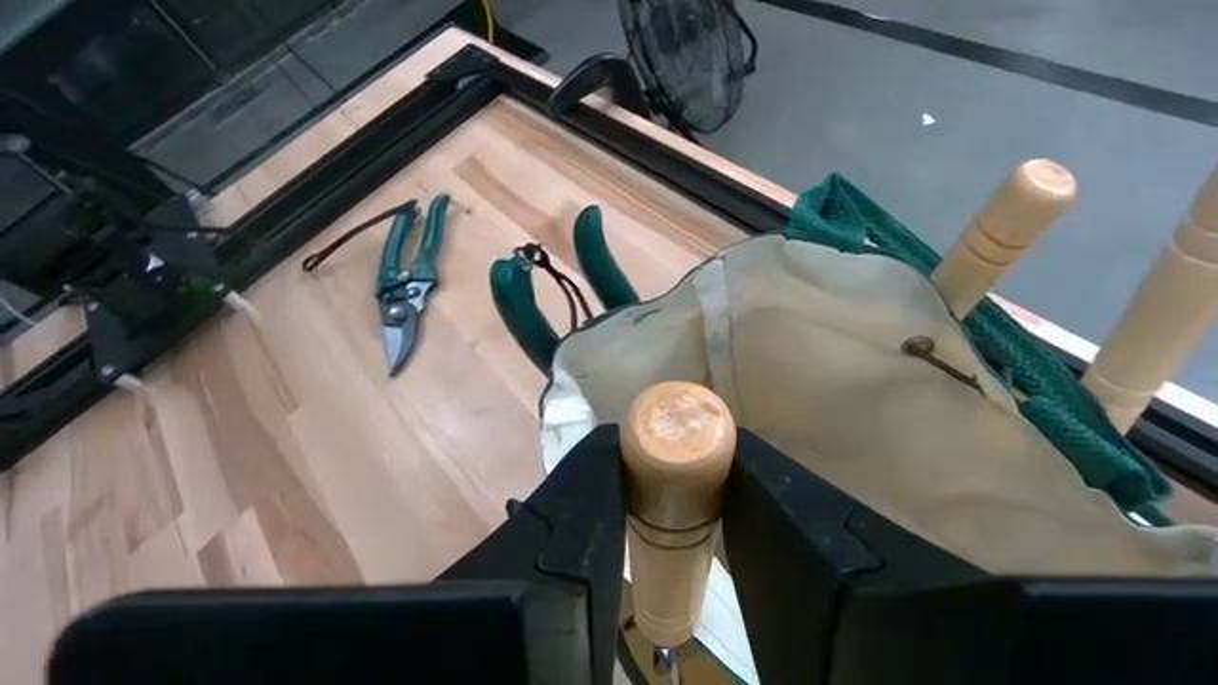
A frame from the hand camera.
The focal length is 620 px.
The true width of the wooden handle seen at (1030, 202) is 1.6 cm.
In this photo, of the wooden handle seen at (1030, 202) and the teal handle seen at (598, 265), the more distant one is the teal handle.
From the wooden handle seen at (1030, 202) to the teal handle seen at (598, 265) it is 12.5 cm.
